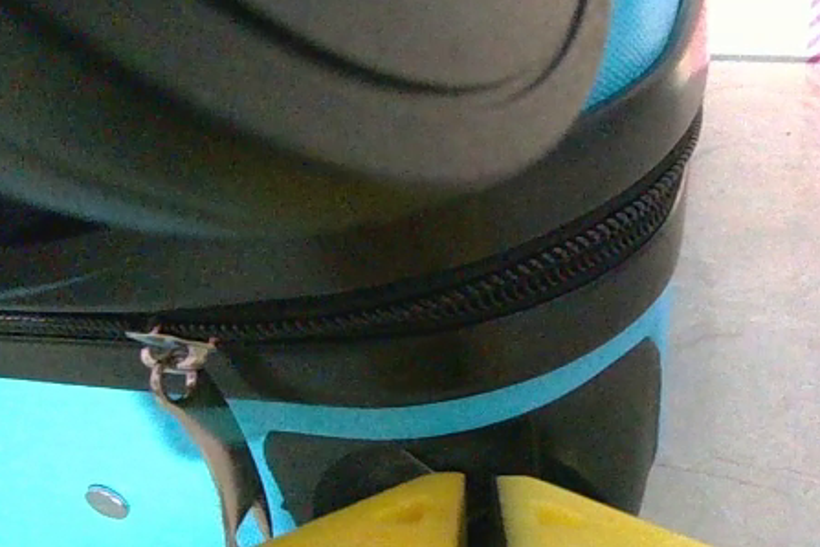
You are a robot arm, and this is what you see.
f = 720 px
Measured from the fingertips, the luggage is 1.5 inches away.
